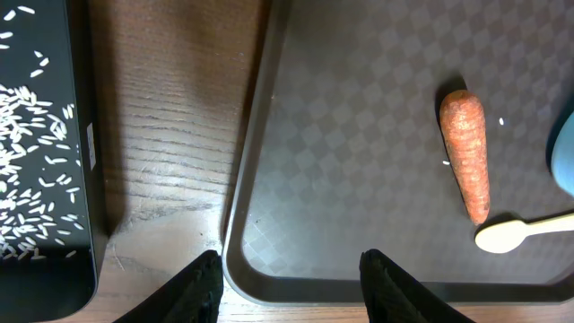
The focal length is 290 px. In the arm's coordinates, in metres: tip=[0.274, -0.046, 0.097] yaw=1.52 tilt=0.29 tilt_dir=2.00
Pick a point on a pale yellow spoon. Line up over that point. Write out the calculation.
Pale yellow spoon: at (499, 238)
Where the gripper would land: (248, 165)
Offset right in the picture ≈ 0.227 m
Offset up in the picture ≈ -0.088 m
Picture right, in the arm's axes = (cos(yaw), sin(yaw)) = (cos(1.52), sin(1.52)) = (0.051, 0.999)
Picture up, in the arm's axes = (-sin(yaw), cos(yaw)) = (-0.999, 0.051)
Move = offset right · picture right + offset up · picture up = 0.227 · (0.051, 0.999) + (-0.088) · (-0.999, 0.051) = (0.099, 0.222) m
Target = tip + move = (0.274, -0.046) + (0.099, 0.222) = (0.373, 0.176) m
Length of the move = √(0.099² + 0.222²) = 0.243 m
Lined up already (within 0.02 m)? 0.243 ≥ 0.02, so no
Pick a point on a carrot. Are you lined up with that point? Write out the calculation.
Carrot: at (463, 128)
Where the gripper would land: (248, 165)
Offset right in the picture ≈ 0.140 m
Offset up in the picture ≈ 0.023 m
Picture right, in the arm's axes = (cos(yaw), sin(yaw)) = (cos(1.52), sin(1.52)) = (0.051, 0.999)
Picture up, in the arm's axes = (-sin(yaw), cos(yaw)) = (-0.999, 0.051)
Move = offset right · picture right + offset up · picture up = 0.140 · (0.051, 0.999) + 0.023 · (-0.999, 0.051) = (-0.016, 0.141) m
Target = tip + move = (0.274, -0.046) + (-0.016, 0.141) = (0.258, 0.095) m
Length of the move = √((-0.016)² + 0.141²) = 0.142 m
Lined up (within 0.02 m)? 0.142 ≥ 0.02, so no
